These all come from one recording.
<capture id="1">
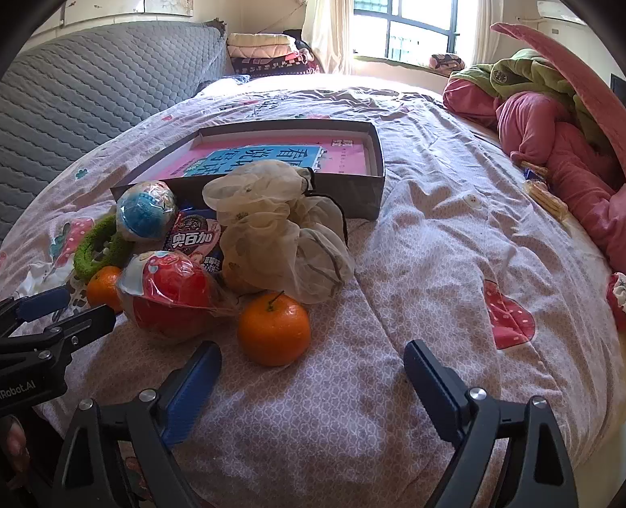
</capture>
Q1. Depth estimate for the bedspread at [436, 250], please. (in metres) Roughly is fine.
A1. 0.17 m

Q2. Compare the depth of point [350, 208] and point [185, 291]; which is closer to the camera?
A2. point [185, 291]

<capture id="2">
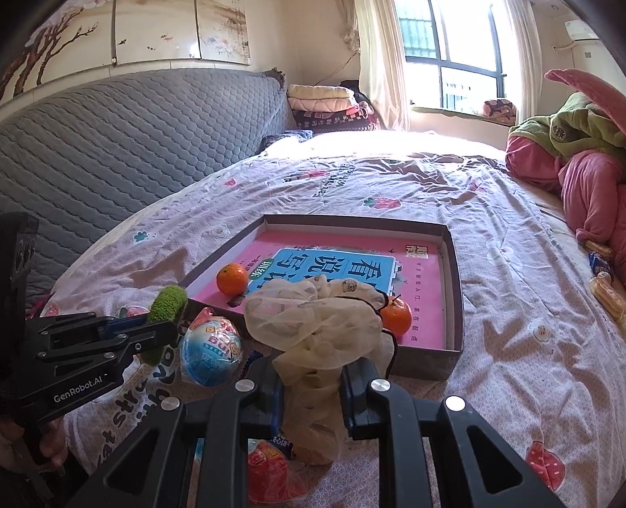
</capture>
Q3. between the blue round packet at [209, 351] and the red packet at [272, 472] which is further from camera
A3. the blue round packet

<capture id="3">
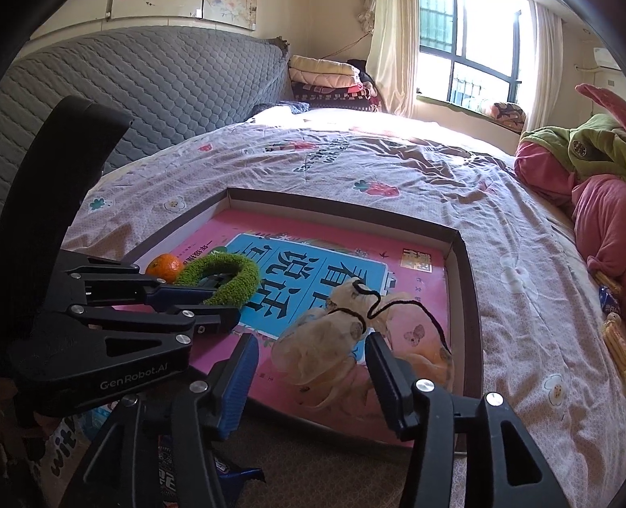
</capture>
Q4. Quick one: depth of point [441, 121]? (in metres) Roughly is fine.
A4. 2.13 m

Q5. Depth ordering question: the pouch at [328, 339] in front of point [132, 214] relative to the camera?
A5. yes

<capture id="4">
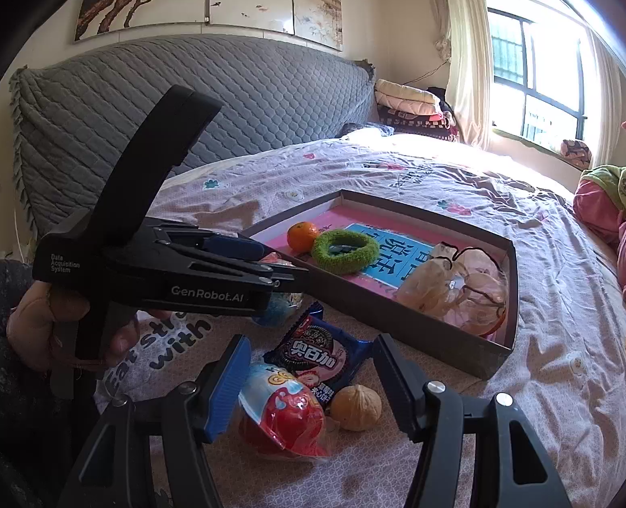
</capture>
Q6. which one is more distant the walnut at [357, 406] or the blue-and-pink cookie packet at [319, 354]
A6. the blue-and-pink cookie packet

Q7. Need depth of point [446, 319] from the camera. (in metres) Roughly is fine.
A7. 0.16 m

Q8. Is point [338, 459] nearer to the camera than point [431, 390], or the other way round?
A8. point [431, 390]

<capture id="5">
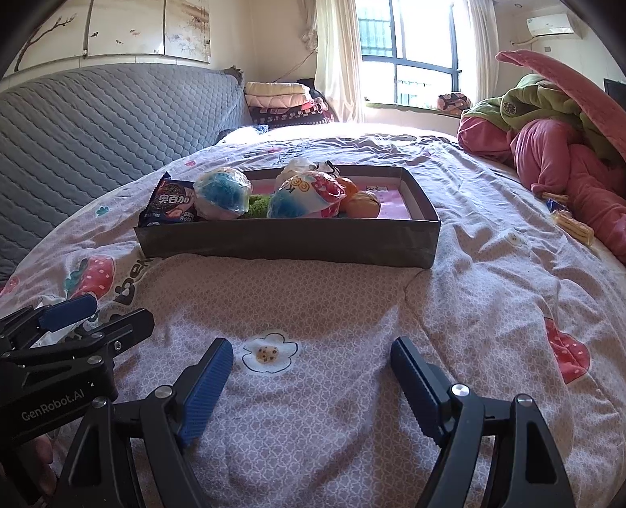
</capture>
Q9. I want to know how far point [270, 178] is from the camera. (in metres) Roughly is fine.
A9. 0.40 m

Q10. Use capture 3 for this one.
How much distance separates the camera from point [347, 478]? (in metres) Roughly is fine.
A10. 0.09 m

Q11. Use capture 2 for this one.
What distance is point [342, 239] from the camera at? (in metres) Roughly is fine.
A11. 0.37 m

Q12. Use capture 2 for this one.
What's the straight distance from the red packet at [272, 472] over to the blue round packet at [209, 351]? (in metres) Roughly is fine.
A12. 0.10 m

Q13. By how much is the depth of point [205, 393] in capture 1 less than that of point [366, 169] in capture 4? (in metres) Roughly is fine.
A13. 0.52 m

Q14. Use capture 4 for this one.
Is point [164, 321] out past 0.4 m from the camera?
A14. no

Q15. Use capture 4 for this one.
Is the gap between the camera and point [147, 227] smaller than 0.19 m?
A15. yes

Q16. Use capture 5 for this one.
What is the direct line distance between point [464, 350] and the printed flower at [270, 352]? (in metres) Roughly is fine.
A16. 0.11 m

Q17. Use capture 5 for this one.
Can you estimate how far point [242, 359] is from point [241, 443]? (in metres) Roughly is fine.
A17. 0.05 m

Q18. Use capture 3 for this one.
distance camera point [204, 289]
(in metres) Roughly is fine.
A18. 0.16 m

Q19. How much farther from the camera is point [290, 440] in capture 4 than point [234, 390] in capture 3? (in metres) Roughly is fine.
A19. 0.02 m

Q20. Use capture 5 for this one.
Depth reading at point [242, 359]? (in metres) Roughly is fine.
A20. 0.13 m

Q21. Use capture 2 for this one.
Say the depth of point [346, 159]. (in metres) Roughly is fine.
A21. 0.79 m

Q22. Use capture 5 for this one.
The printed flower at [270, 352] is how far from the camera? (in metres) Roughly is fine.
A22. 0.13 m

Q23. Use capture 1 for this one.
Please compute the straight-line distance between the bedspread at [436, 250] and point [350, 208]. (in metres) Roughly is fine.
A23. 0.08 m

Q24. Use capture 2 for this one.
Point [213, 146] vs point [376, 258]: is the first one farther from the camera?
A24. yes

